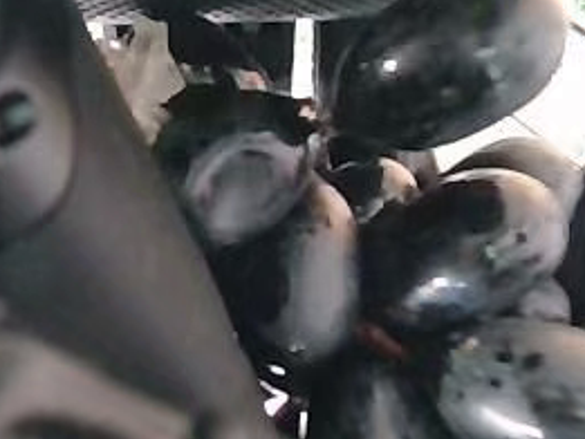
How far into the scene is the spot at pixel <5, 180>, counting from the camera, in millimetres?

approximately 53mm

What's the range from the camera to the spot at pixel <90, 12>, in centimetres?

approximately 7.9cm

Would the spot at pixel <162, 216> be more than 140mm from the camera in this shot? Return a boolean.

false

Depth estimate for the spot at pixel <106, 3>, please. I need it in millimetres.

approximately 78mm

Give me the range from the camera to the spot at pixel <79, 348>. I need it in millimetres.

approximately 63mm

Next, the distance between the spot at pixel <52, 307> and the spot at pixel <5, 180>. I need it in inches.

approximately 0.5in

